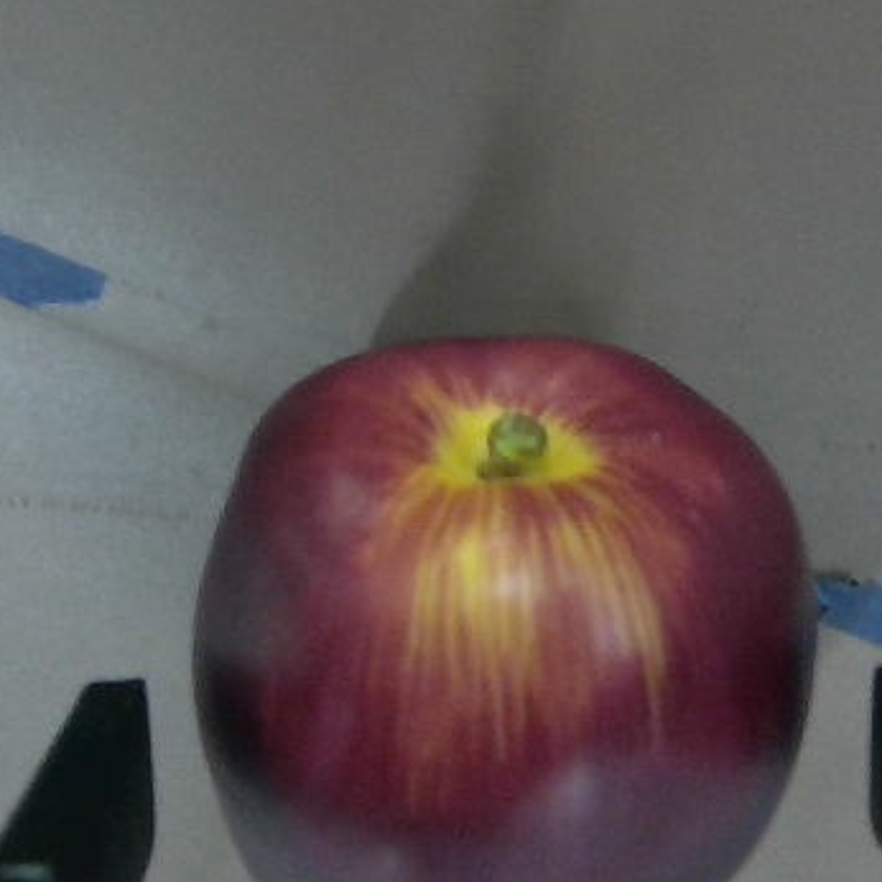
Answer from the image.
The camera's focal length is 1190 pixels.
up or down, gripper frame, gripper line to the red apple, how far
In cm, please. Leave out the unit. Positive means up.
+3.0
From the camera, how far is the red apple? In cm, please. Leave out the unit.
11.5
